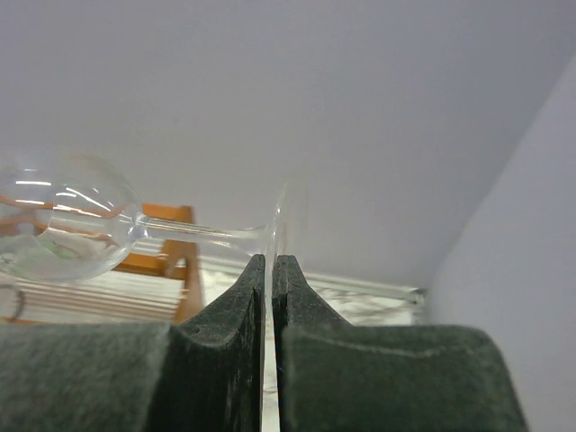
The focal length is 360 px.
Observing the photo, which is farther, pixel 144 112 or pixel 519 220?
pixel 144 112

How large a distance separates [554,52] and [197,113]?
0.502 m

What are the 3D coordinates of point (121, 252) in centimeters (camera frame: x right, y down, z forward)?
(-8.8, 1.8, 18.5)

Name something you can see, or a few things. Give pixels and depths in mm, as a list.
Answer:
- bowl [58, 225]: 170 mm

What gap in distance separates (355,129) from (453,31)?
0.180 metres

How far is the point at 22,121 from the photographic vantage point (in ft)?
2.023

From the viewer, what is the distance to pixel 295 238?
28.16 inches

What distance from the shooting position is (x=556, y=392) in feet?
1.300

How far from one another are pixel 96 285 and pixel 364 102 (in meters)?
0.624

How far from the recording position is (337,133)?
0.561m

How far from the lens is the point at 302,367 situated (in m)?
0.032

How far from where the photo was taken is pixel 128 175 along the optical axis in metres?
0.673

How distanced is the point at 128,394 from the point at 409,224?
2.261 ft

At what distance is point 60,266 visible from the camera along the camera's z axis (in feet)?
0.567

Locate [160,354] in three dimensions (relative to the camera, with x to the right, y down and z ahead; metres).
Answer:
(-0.012, 0.013, 0.033)

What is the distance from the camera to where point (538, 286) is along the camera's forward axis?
0.450 m

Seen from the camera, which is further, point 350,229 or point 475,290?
point 350,229

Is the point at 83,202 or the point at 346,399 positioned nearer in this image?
the point at 346,399
